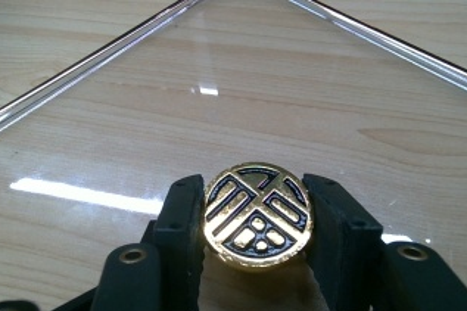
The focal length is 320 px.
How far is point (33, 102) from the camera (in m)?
0.155
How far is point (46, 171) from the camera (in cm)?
13.6
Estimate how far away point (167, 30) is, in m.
0.180
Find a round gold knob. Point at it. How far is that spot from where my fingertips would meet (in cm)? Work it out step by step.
Where the fingertips would meet: pixel (250, 195), depth ≈ 11.2 cm
Round gold knob: pixel (258, 207), depth ≈ 8.7 cm
Ahead = object depth - fingertip depth = 8.7 - 11.2 = -2.5 cm
Right of the fingertips ≈ 0.0 cm
Down from the fingertips ≈ 0.2 cm
Straight-line distance = √(ahead² + right² + down²) = √((-2.5)² + 0.0² + 0.2²) = 2.5 cm
